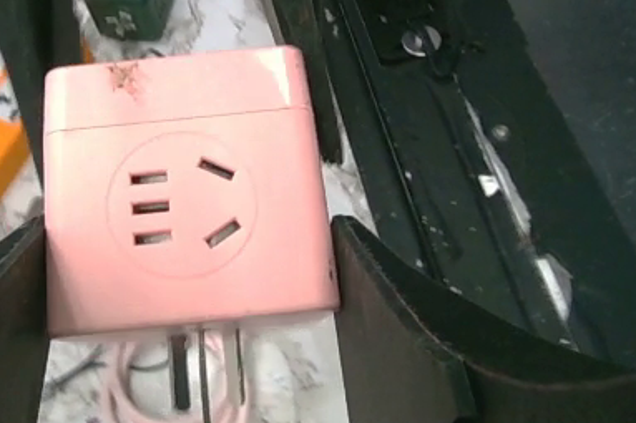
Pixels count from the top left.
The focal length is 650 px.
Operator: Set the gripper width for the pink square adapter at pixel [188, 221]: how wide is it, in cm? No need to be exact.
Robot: ~6 centimeters
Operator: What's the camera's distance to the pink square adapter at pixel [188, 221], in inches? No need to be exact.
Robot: ~5 inches
